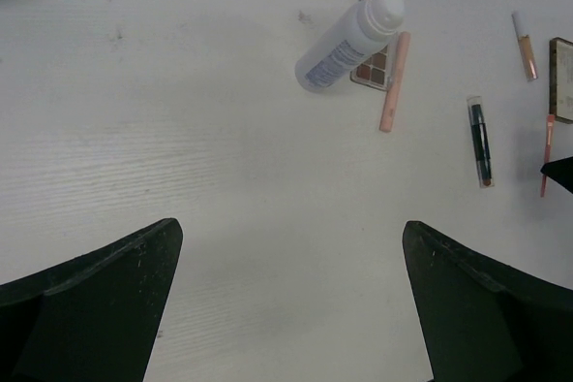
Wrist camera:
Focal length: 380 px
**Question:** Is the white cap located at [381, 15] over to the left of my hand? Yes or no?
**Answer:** No.

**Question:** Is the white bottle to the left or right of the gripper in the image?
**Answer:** Right.

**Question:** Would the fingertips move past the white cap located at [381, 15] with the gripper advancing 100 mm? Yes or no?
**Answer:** No.

